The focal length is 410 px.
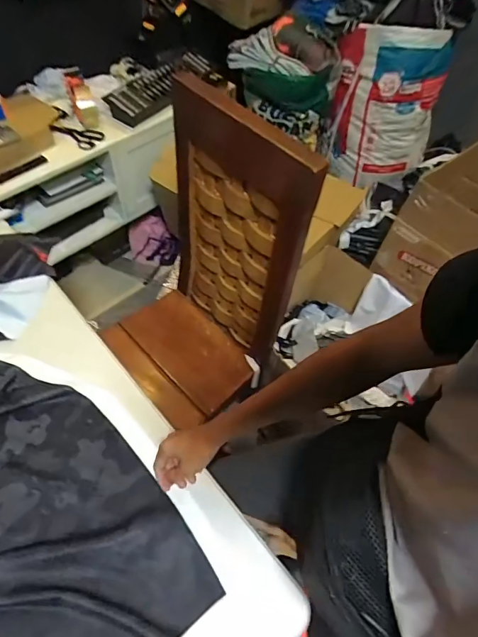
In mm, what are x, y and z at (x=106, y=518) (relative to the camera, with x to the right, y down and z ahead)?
(-207, 314, 644)

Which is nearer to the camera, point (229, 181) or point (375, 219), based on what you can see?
point (229, 181)

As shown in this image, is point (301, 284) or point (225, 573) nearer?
point (225, 573)

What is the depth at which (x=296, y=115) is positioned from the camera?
131.5 cm

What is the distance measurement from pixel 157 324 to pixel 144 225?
2.454 ft

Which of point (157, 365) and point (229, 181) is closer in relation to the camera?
point (229, 181)

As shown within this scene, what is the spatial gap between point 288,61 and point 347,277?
2.258 feet

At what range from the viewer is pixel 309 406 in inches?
20.53

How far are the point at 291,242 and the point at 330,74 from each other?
71.6cm

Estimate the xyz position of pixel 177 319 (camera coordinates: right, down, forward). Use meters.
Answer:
(-0.176, 0.003, 1.182)

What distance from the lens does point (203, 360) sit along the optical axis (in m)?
1.14

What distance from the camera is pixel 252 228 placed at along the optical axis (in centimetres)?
86.1

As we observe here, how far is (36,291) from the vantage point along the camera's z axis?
87.4 centimetres

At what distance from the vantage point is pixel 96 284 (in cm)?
175.0

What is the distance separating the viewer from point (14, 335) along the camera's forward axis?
814 mm

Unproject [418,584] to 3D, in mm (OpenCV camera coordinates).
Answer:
(155, 231, 356)

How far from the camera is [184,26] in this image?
1533mm

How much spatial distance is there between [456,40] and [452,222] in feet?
1.93

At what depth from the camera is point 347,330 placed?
1.36 m

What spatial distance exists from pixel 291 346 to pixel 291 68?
2.785 feet

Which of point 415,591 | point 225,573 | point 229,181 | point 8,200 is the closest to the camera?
point 415,591

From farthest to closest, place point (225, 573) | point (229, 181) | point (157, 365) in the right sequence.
point (157, 365) > point (229, 181) > point (225, 573)

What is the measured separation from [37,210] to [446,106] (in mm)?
1365
